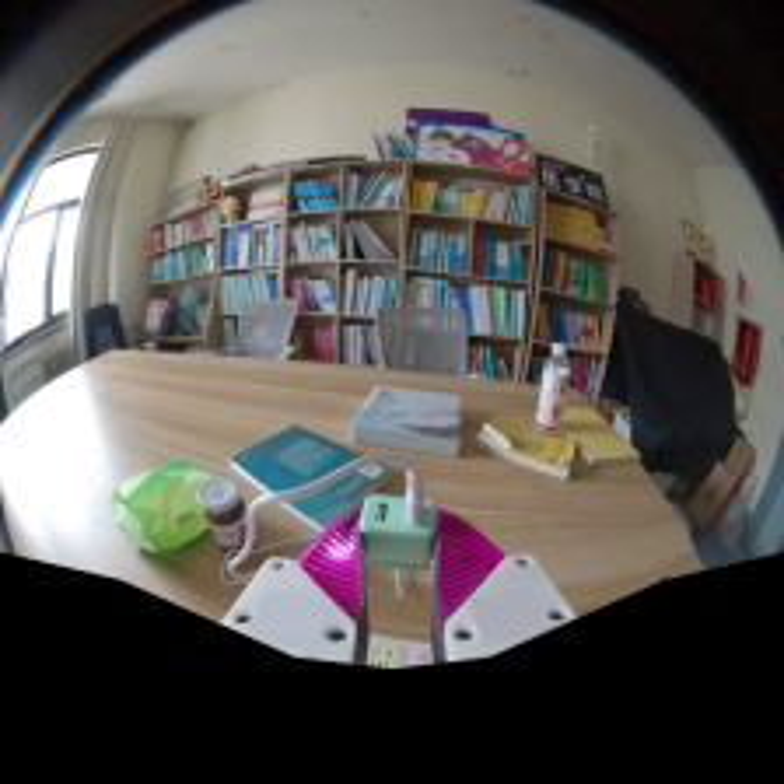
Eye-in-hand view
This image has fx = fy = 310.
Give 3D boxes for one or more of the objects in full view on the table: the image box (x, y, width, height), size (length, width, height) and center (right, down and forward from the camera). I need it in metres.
- brown jar: [196, 476, 49, 74]; [0.054, 0.052, 0.096]; [-0.206, 0.163, 0.318] m

